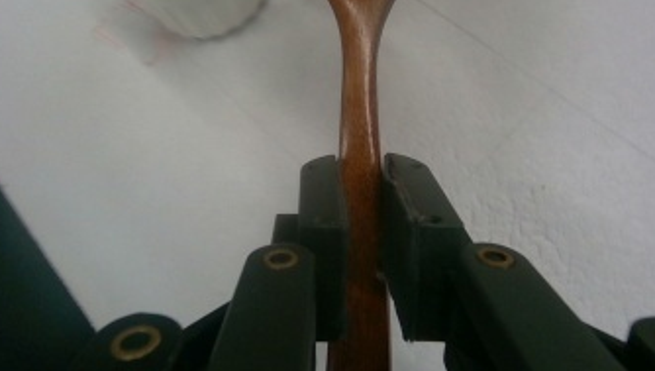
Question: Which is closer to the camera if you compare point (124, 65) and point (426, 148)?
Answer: Point (426, 148)

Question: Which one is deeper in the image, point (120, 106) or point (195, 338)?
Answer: Point (120, 106)

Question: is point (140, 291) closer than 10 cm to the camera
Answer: No

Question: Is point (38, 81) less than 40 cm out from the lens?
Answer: Yes

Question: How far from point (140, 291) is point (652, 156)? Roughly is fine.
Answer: 21 cm

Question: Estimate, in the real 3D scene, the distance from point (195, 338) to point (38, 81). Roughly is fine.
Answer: 22 cm

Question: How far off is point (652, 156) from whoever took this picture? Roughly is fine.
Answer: 16 cm

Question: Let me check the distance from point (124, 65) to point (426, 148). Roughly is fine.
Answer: 15 cm

